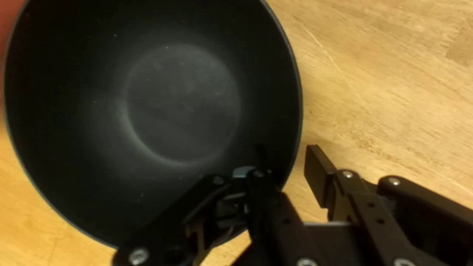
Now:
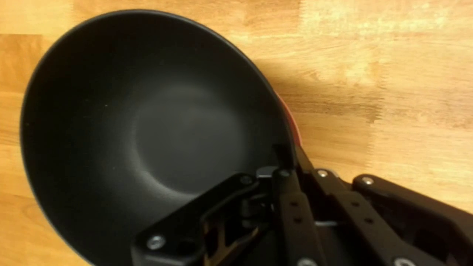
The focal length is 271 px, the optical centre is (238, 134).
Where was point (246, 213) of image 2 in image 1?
on the gripper
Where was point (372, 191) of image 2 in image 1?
on the gripper
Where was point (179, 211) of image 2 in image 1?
on the gripper
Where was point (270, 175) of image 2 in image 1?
on the gripper
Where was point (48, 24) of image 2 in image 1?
out of view
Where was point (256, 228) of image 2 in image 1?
on the gripper
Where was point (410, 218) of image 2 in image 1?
on the gripper
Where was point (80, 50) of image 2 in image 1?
out of view
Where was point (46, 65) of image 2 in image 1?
out of view
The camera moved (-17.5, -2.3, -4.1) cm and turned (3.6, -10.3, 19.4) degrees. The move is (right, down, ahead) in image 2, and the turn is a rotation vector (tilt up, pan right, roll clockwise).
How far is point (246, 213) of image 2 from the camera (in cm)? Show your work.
Same point in image 1: it moves with the camera, so can't triangulate
Estimated depth ≈ 12.2 cm
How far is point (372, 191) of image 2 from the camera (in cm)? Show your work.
Same point in image 1: it moves with the camera, so can't triangulate
Estimated depth ≈ 11.4 cm
